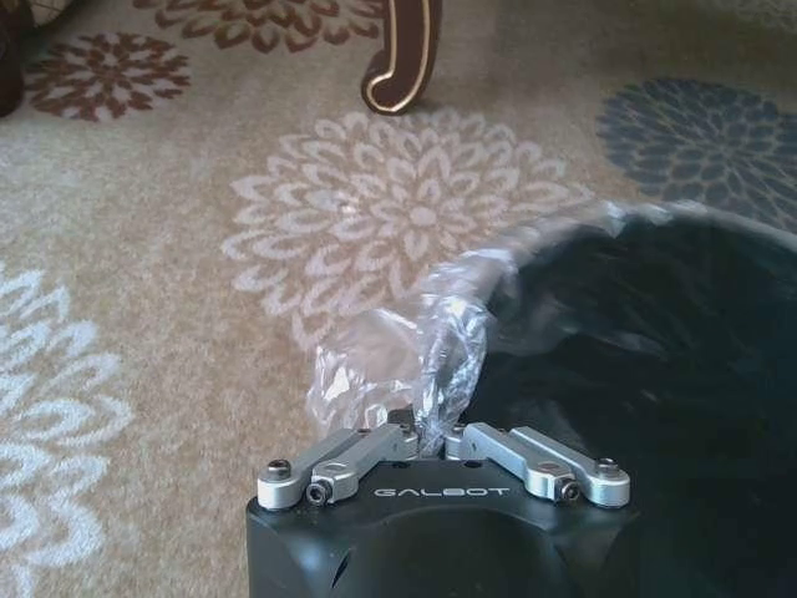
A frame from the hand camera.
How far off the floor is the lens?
0.426 meters.
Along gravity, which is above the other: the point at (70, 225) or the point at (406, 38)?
The point at (406, 38).
